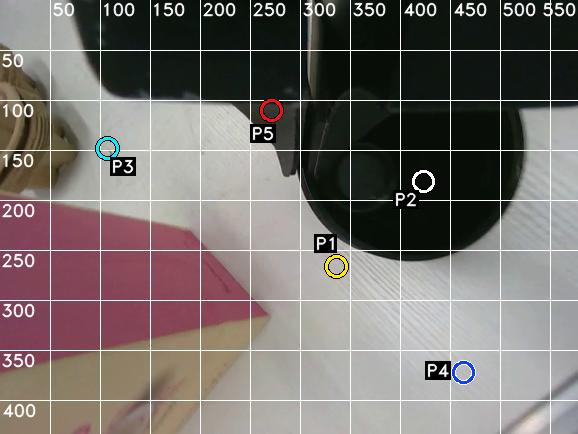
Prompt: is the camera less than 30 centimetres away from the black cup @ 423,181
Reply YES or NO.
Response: YES.

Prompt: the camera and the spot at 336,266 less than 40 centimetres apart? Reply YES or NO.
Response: YES.

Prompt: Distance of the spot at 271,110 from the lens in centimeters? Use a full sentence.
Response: The z-distance from the camera to the spot at 271,110 is 7.8 centimetres.

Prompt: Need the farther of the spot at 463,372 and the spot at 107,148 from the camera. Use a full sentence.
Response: Depth comparison of the spot at 463,372 and the spot at 107,148: the farther is the spot at 107,148.

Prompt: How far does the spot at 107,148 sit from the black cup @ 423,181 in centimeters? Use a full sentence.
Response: The distance from the black cup @ 423,181 to the spot at 107,148 is 33.4 centimetres.

